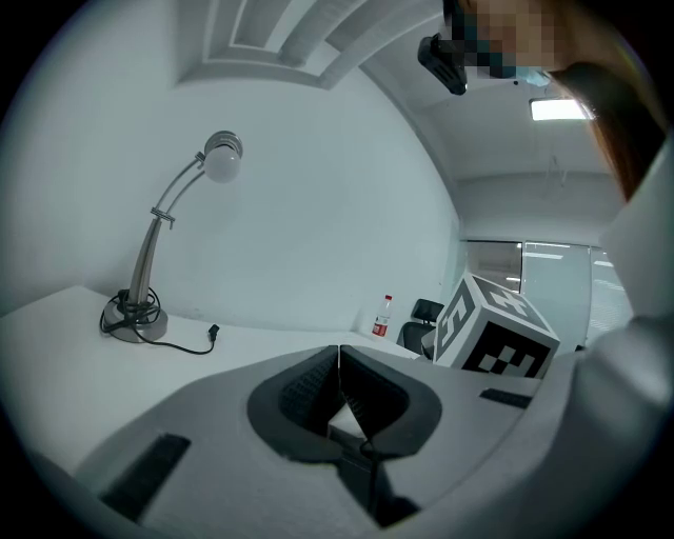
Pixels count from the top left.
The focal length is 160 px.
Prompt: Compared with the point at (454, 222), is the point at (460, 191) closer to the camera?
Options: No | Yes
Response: No

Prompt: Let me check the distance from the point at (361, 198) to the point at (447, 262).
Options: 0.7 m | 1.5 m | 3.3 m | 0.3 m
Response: 1.5 m

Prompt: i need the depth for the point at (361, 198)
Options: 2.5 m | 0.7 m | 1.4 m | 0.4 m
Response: 0.7 m

